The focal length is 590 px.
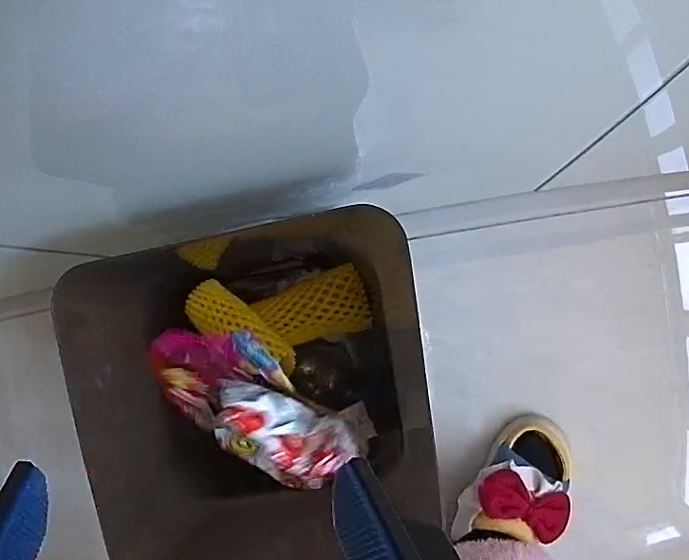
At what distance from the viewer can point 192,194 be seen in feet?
1.02

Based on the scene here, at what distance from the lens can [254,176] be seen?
0.30 m

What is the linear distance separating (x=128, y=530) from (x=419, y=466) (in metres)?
0.17

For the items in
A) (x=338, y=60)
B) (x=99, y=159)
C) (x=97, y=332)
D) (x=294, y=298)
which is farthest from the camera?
(x=294, y=298)

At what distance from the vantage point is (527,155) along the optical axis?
37.4 centimetres

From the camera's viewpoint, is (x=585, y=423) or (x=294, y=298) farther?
(x=585, y=423)

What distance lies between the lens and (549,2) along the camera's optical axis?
149 millimetres

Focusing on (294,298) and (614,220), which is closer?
(294,298)

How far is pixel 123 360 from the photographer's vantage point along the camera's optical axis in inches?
13.71

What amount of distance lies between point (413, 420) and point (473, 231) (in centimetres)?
33.0

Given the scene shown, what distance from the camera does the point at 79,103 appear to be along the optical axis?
0.508 ft

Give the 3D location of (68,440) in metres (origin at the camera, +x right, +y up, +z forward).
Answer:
(-0.329, -0.196, 0.632)

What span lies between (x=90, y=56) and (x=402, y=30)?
86 millimetres

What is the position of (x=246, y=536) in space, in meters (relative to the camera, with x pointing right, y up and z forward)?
(-0.055, -0.159, 0.335)

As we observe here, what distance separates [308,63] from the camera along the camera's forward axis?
0.17m

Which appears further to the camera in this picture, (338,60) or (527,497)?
(527,497)

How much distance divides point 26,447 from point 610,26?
29.17 inches

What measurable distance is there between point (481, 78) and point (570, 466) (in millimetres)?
510

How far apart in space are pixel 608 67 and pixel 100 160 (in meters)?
0.21

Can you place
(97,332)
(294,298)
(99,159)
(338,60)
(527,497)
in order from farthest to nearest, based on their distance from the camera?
(527,497)
(294,298)
(97,332)
(99,159)
(338,60)

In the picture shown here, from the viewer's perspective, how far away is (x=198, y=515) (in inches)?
14.02

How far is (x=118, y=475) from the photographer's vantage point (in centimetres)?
31.1

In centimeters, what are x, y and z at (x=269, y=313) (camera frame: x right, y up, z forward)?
(-5.6, -2.5, 43.4)
